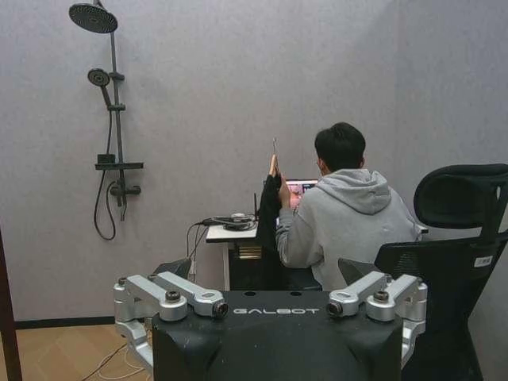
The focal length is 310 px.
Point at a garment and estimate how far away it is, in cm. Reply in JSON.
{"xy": [352, 213], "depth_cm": 105.5}
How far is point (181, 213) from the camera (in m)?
2.107
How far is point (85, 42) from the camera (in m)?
1.935
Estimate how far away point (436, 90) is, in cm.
166.0
